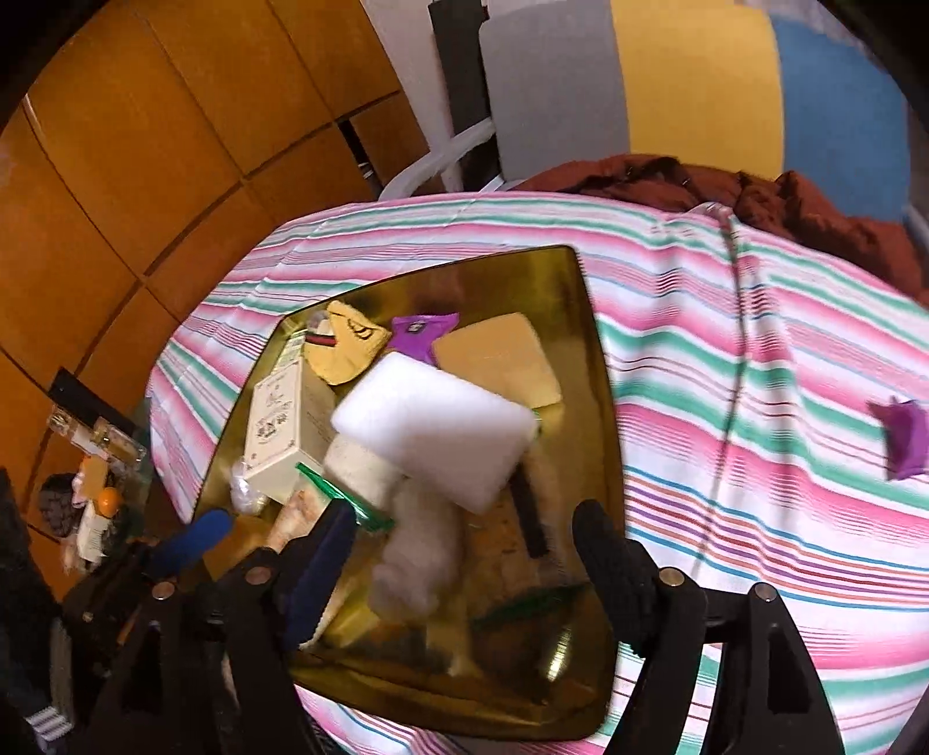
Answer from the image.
When rendering a z-buffer whose values increase with distance from the camera, which has the larger value, the white foam block near (456, 436) or the purple pouch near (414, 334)?

The purple pouch

In a nearest-first ordering of the purple pouch and the white foam block near (456, 436) by distance from the camera, would placing the white foam block near (456, 436) second be correct or wrong?

Wrong

